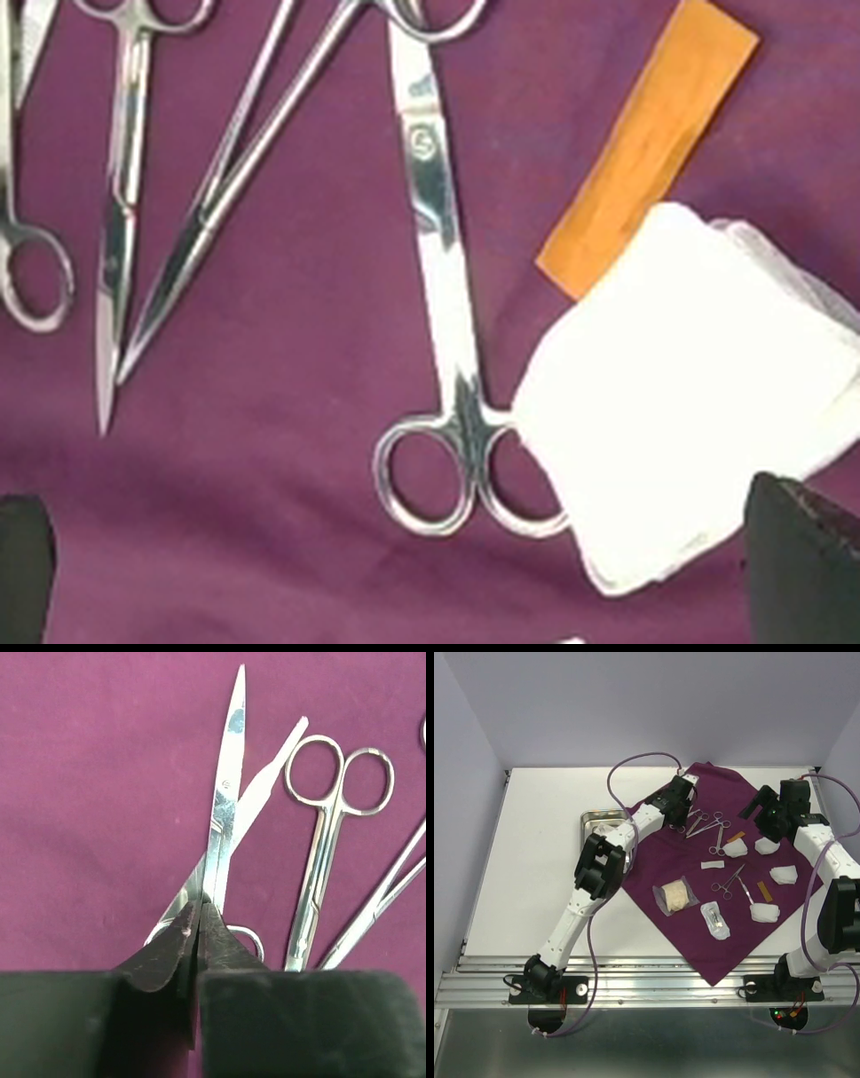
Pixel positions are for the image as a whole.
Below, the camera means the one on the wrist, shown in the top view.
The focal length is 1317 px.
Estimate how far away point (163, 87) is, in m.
0.316
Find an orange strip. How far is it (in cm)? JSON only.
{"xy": [652, 141], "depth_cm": 25.3}
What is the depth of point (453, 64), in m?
0.275
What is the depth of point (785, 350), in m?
0.237
